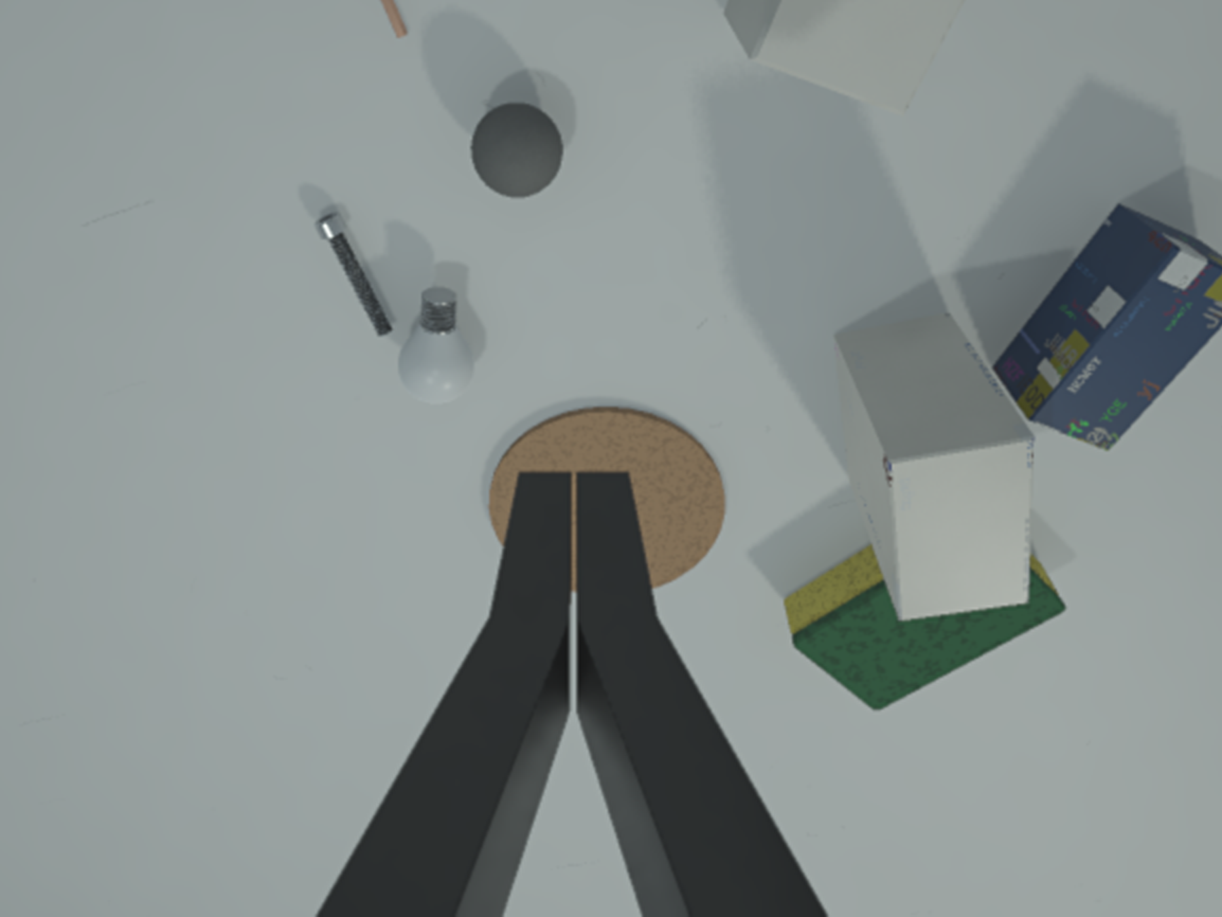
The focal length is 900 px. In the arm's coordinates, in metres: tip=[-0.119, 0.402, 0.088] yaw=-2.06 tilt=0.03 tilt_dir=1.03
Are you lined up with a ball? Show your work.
Ball: pixel (517, 149)
Spot straight below the gripper: (593, 150)
Gap right in the image ≈ -0.021 m
Gap up in the image ≈ 0.008 m
Image right, in the arm's axes = (cos(yaw), sin(yaw)) = (cos(-2.06), sin(-2.06)) = (-0.470, -0.883)
Image up, in the arm's axes = (-sin(yaw), cos(yaw)) = (0.883, -0.470)
Move = gap right * image right + gap up * image up = -0.021 * (-0.470, -0.883) + 0.008 * (0.883, -0.470) = (0.017, 0.015) m
Target = tip + move = (-0.119, 0.402) + (0.017, 0.015) = (-0.102, 0.417) m
Length of the move = sqrt(0.017^2 + 0.015^2) = 0.023 m
Lined up (within 0.02 m)? 0.023 >= 0.02, so no
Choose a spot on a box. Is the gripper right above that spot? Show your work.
Box: pixel (937, 466)
Spot straight below the gripper: (593, 150)
Gap right in the image ≈ 0.098 m
Gap up in the image ≈ -0.065 m
Image right, in the arm's axes = (cos(yaw), sin(yaw)) = (cos(-2.06), sin(-2.06)) = (-0.470, -0.883)
Image up, in the arm's axes = (-sin(yaw), cos(yaw)) = (0.883, -0.470)
Move = gap right * image right + gap up * image up = 0.098 * (-0.470, -0.883) + (-0.065) * (0.883, -0.470) = (-0.103, -0.056) m
Target = tip + move = (-0.119, 0.402) + (-0.103, -0.056) = (-0.222, 0.346) m
Length of the move = sqrt((-0.103)^2 + (-0.056)^2) = 0.117 m
Lined up (within 0.02 m)? 0.117 >= 0.02, so no
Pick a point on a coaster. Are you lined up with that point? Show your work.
Coaster: pixel (655, 464)
Spot straight below the gripper: (593, 150)
Gap right in the image ≈ 0.025 m
Gap up in the image ≈ -0.119 m
Image right, in the arm's axes = (cos(yaw), sin(yaw)) = (cos(-2.06), sin(-2.06)) = (-0.470, -0.883)
Image up, in the arm's axes = (-sin(yaw), cos(yaw)) = (0.883, -0.470)
Move = gap right * image right + gap up * image up = 0.025 * (-0.470, -0.883) + (-0.119) * (0.883, -0.470) = (-0.117, 0.034) m
Target = tip + move = (-0.119, 0.402) + (-0.117, 0.034) = (-0.236, 0.436) m
Length of the move = sqrt((-0.117)^2 + 0.034^2) = 0.122 m
Lined up (within 0.02 m)? 0.122 >= 0.02, so no
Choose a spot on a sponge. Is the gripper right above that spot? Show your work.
Sponge: pixel (888, 649)
Spot straight below the gripper: (593, 150)
Gap right in the image ≈ 0.121 m
Gap up in the image ≈ -0.192 m
Image right, in the arm's axes = (cos(yaw), sin(yaw)) = (cos(-2.06), sin(-2.06)) = (-0.470, -0.883)
Image up, in the arm's axes = (-sin(yaw), cos(yaw)) = (0.883, -0.470)
Move = gap right * image right + gap up * image up = 0.121 * (-0.470, -0.883) + (-0.192) * (0.883, -0.470) = (-0.226, -0.017) m
Target = tip + move = (-0.119, 0.402) + (-0.226, -0.017) = (-0.345, 0.385) m
Length of the move = sqrt((-0.226)^2 + (-0.017)^2) = 0.227 m
Lined up (within 0.02 m)? 0.227 >= 0.02, so no
